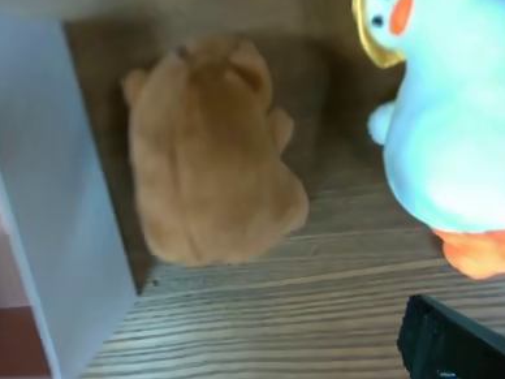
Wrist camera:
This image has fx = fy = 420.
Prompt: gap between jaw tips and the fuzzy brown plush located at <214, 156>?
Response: 83 mm.

